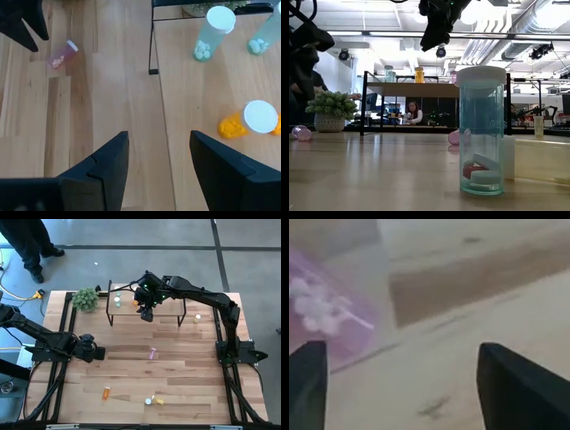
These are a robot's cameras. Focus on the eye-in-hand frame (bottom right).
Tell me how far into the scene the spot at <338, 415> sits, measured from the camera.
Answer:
Close to 18 centimetres.
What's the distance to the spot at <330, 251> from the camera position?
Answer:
I'd estimate 17 centimetres.
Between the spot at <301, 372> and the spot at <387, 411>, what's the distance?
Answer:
About 11 centimetres, straight-line.
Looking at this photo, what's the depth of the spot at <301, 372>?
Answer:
It's 8 centimetres away.
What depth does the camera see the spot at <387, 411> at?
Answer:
I'd say 19 centimetres.
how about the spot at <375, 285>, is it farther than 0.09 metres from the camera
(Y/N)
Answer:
Y
